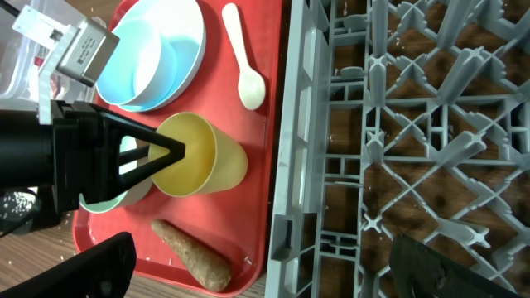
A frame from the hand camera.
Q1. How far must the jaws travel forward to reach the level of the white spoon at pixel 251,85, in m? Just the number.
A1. 0.240

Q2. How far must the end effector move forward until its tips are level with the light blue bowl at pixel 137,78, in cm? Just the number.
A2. 33.5

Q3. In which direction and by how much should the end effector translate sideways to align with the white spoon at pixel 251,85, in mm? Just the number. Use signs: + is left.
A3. 15

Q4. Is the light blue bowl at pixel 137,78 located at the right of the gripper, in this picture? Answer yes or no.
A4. No

